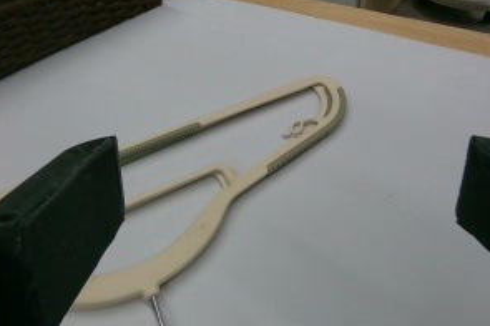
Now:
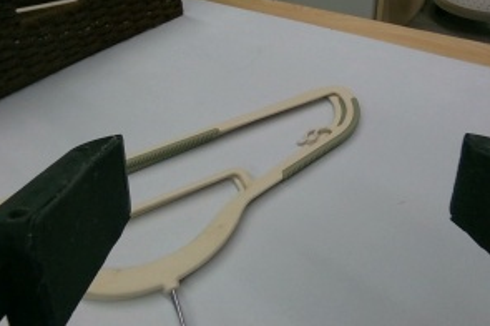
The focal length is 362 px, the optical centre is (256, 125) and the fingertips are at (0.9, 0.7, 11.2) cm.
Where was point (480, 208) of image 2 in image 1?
[488, 212]
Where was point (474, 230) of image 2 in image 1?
[481, 234]
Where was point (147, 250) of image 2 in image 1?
[126, 253]
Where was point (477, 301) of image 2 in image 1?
[473, 298]
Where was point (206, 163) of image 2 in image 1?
[188, 159]
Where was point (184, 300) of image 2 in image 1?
[165, 305]
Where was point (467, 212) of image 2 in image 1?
[474, 215]
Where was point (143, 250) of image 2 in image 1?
[122, 253]
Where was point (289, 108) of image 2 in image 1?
[273, 100]
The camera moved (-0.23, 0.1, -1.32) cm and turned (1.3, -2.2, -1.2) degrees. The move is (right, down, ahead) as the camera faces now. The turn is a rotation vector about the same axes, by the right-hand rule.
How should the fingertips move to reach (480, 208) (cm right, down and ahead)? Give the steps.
Match in image 1: (488, 212)
Lens distortion: small
Corrected for the turn = (488, 212) rotated by (-1.3, 2.2, 1.2) degrees = (508, 228)
Shift in x = 508 - 480 = 28 px
Pixels from centre = 508 - 256 = 252 px
Depth = (focal length * move right - pixels from centre * move ahead) / shift = (362 * (-0.23) - 252 * (-1.32)) / 28 = (-83.26 - (-332.64)) / 28 = 249.38 / 28 = 8.9 cm
Right of the camera = (x - centre x) * depth / focal length = (480 - 256) * 8.9 / 362 = 5.5 cm
Down from the camera = (y - centre y) * depth / focal length = (208 - 125) * 8.9 / 362 = 2.0 cm
From the fingertips = (right, down, depth) - fingertips = (5.5, 2.0, 8.9) - (0.9, 0.7, 11.2) = (4.6, 1.3, -2.3) cm
Between the fingers? maybe
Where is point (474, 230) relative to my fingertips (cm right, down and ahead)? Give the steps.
Match in image 1: (481, 234)
Lens distortion: small
Corrected for the turn = (481, 234) rotated by (-1.3, 2.2, 1.2) degrees = (500, 251)
Shift in x = 500 - 474 = 26 px
Pixels from centre = 500 - 256 = 244 px
Depth = (focal length * move right - pixels from centre * move ahead) / shift = (362 * (-0.23) - 244 * (-1.32)) / 26 = (-83.26 - (-322.08)) / 26 = 238.82 / 26 = 9.2 cm
Right of the camera = (x - centre x) * depth / focal length = (474 - 256) * 9.2 / 362 = 5.5 cm
Down from the camera = (y - centre y) * depth / focal length = (230 - 125) * 9.2 / 362 = 2.7 cm
From the fingertips = (right, down, depth) - fingertips = (5.5, 2.7, 9.2) - (0.9, 0.7, 11.2) = (4.6, 2.0, -2.0) cm
Between the fingers? maybe
